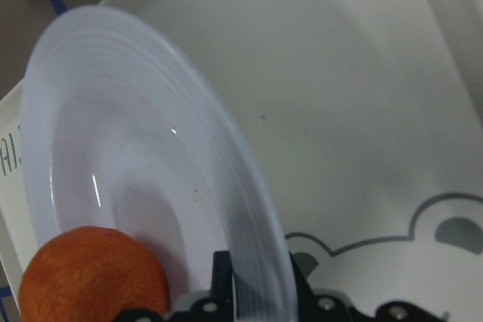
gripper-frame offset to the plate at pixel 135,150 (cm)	left 5.8, up 4.8 and forward 3.7
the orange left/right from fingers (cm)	left 7.0
